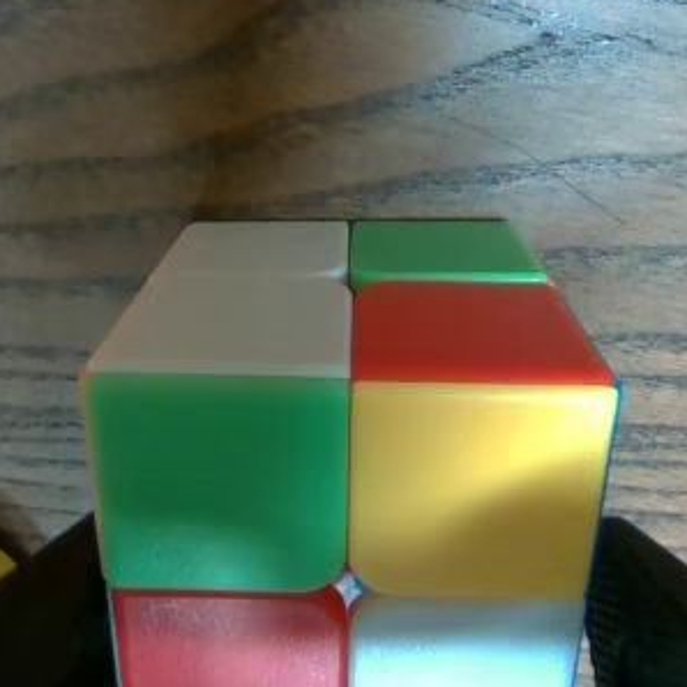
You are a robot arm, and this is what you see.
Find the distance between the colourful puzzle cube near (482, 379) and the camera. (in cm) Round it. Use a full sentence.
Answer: The depth of the colourful puzzle cube near (482, 379) is 7 cm.
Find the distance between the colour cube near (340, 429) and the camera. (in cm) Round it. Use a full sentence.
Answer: The depth of the colour cube near (340, 429) is 7 cm.
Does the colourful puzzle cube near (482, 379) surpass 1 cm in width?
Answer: yes
